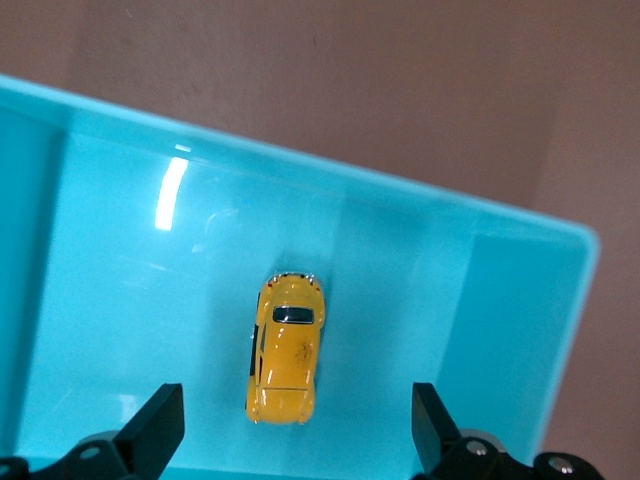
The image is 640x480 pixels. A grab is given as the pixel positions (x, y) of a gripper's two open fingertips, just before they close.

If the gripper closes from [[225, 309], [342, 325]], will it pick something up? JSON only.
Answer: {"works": true}

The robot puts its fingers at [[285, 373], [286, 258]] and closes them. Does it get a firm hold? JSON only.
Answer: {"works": false, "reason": "finger_hits_object"}

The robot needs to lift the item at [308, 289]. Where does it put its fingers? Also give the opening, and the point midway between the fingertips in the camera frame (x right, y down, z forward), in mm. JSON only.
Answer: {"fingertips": [[236, 336], [327, 341]], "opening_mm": 62, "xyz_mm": [-27, 64, 262]}

